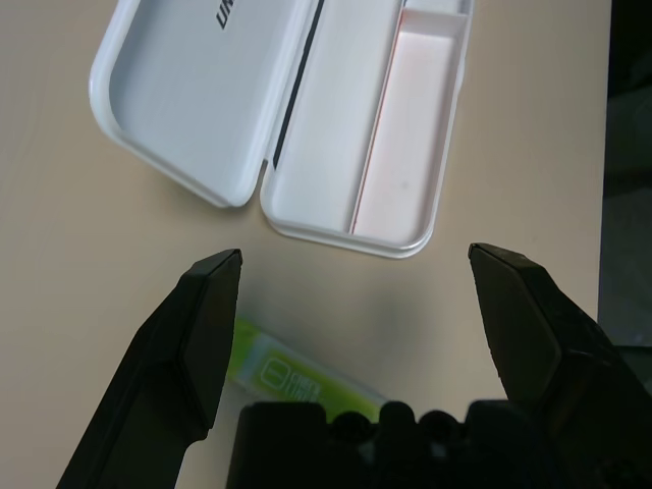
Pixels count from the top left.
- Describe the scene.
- A white hinged case and a green and white item with pale lettering rest on a beige surface. Dark gripper jaws reach in from the bottom of the view, partly covering the green item.
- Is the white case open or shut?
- The white case is open.
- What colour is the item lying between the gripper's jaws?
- Green
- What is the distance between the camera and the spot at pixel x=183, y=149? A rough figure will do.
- About 0.16 metres.
